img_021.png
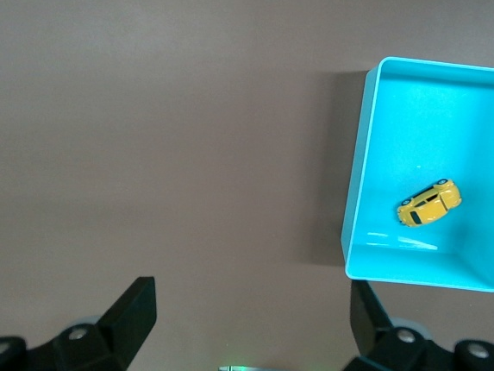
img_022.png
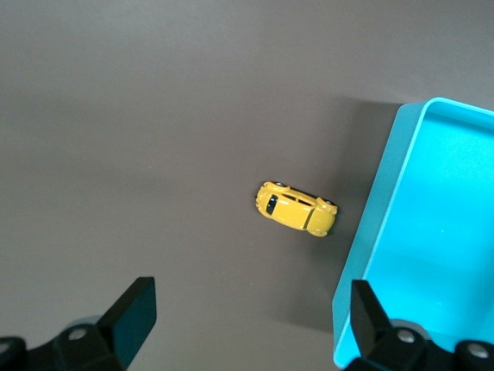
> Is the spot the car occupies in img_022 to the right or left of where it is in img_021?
Left.
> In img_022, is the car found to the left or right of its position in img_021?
Left.
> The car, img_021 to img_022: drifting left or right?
Left.
